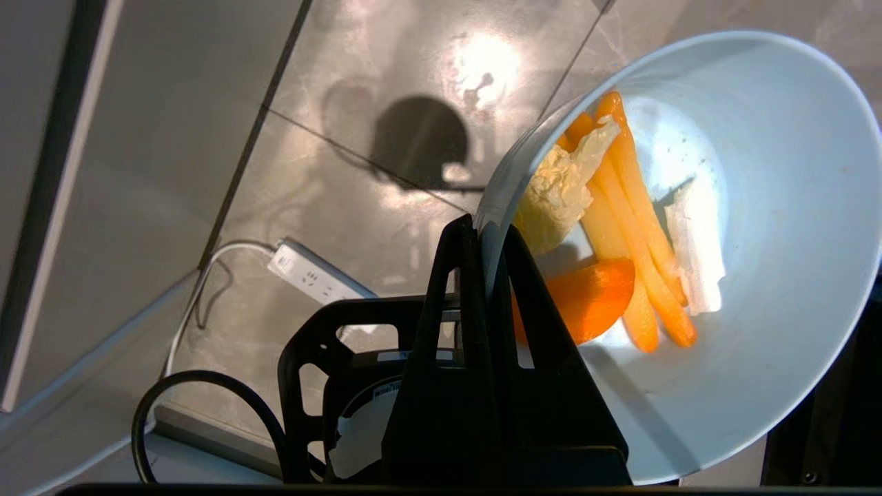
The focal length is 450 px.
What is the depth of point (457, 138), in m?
0.695
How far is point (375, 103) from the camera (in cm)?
67.6
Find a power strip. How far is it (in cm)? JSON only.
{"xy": [298, 266], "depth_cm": 73.1}
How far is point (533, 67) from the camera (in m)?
0.661
